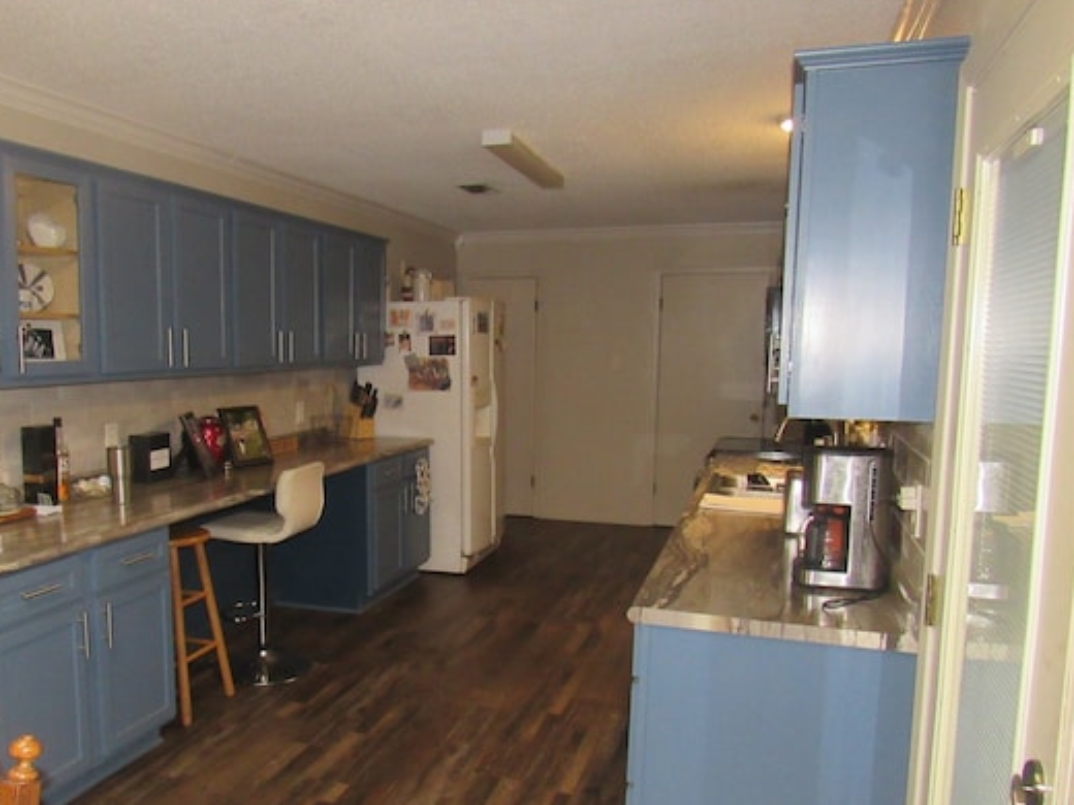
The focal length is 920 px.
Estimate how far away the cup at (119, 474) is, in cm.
376.4
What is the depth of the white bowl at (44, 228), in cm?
325.0
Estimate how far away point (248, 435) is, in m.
4.688
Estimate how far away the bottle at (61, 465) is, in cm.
355.5
